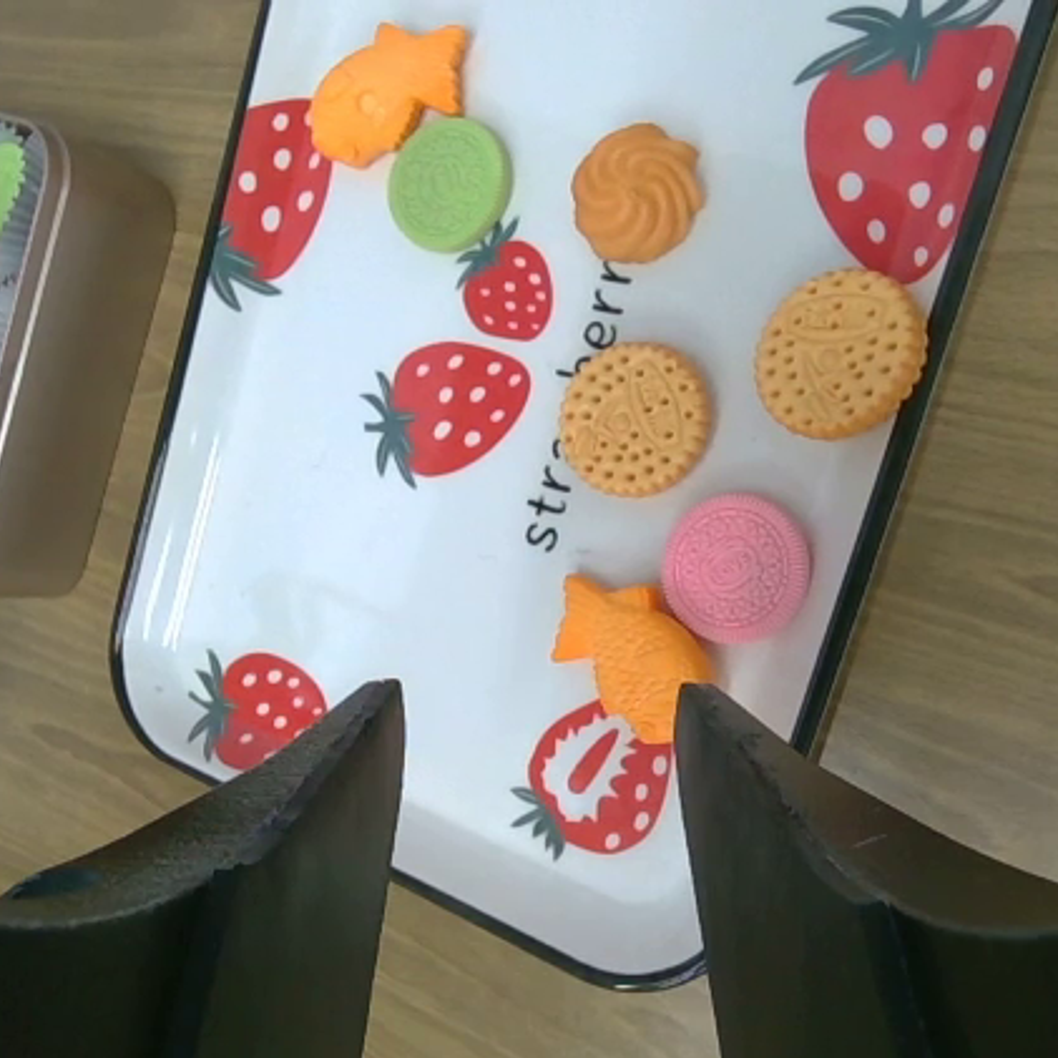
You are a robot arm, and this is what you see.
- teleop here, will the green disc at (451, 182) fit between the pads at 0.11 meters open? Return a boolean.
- True
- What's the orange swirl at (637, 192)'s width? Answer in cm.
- I'd say 3.9 centimeters.
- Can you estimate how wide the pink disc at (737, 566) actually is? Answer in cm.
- Maybe 4.5 centimeters.
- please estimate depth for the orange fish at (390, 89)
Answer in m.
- Roughly 0.331 meters.
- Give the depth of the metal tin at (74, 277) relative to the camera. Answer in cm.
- 36.0 centimeters, roughly.
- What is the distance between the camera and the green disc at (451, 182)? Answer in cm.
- I'd estimate 32.9 centimeters.
